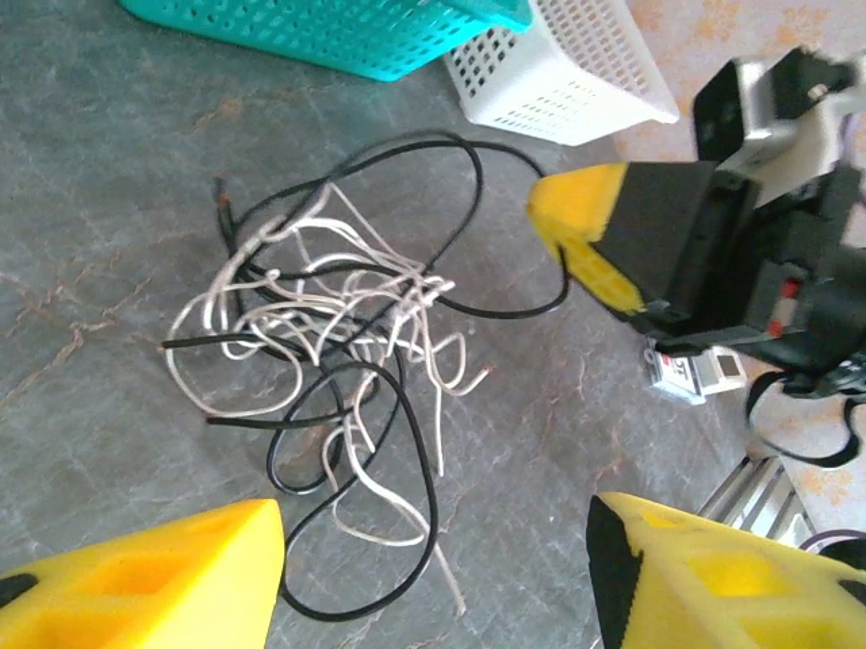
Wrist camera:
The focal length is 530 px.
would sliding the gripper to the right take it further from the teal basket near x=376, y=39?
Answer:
yes
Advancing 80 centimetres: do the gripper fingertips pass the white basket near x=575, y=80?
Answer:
yes
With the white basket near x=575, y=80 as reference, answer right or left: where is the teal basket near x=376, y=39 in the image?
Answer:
left
